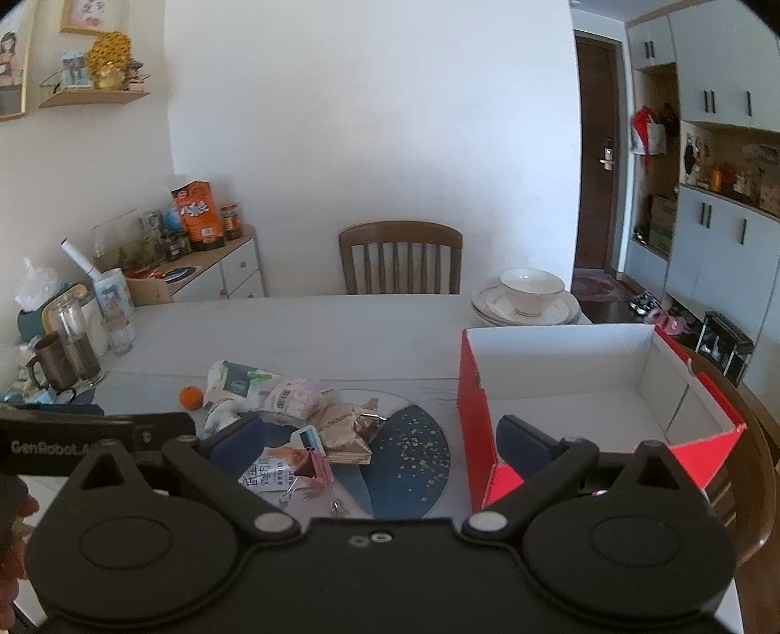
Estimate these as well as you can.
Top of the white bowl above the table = 9.3 centimeters.
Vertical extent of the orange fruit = 2.5 centimeters.
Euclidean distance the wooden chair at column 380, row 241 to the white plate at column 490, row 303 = 76.1 centimeters.
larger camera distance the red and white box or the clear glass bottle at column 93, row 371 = The clear glass bottle.
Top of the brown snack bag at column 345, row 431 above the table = 3.8 centimeters.
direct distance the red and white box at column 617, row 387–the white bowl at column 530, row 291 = 22.5 centimeters.
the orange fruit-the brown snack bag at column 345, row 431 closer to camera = The brown snack bag.
